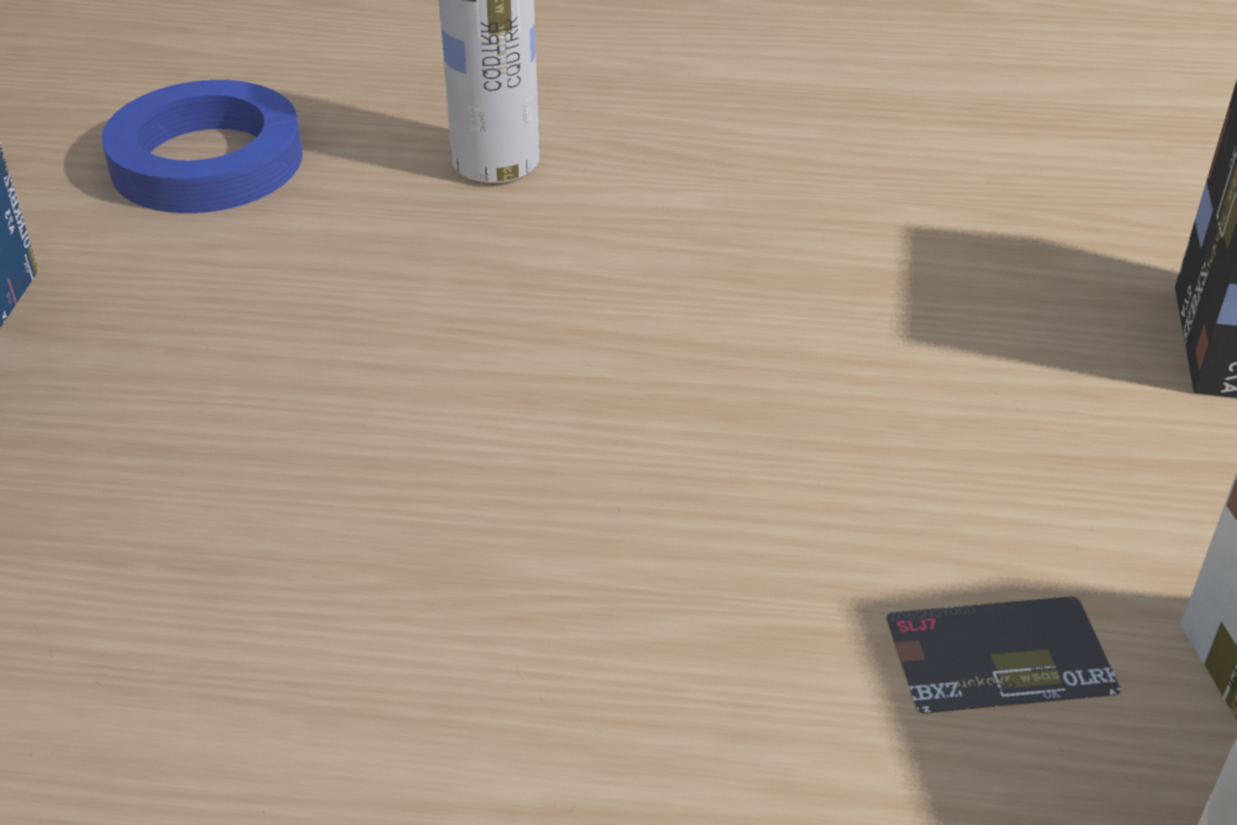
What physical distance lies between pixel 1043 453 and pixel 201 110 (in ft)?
1.812

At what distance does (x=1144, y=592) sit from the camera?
669 millimetres

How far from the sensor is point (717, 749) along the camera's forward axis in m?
0.605

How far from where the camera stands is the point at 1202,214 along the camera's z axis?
2.601 ft

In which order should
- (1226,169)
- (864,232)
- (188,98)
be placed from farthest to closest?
(188,98) > (864,232) > (1226,169)

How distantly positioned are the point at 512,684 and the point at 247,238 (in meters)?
0.363

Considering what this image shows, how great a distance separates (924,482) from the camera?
721 mm

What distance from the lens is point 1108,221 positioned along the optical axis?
887mm

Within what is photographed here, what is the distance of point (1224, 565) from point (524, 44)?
0.471m

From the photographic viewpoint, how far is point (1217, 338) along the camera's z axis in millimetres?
746

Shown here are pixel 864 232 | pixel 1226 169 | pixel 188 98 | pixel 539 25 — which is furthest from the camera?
pixel 539 25

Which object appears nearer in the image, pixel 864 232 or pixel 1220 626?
pixel 1220 626

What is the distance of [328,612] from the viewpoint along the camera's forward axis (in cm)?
65.9

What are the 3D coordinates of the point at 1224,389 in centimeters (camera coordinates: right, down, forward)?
(30.3, -1.1, 76.5)

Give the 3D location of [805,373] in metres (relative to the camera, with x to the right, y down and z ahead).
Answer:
(0.096, -0.020, 0.782)

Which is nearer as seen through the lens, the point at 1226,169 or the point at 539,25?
the point at 1226,169

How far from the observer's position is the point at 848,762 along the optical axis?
1.971 ft

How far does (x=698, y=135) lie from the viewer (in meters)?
0.959

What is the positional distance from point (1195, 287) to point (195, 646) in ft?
1.718

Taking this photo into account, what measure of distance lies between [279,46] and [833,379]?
491 mm

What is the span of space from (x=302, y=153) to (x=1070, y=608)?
1.758 feet

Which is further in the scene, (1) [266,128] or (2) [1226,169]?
(1) [266,128]

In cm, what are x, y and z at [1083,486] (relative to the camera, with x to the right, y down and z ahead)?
(21.9, 3.5, 72.0)
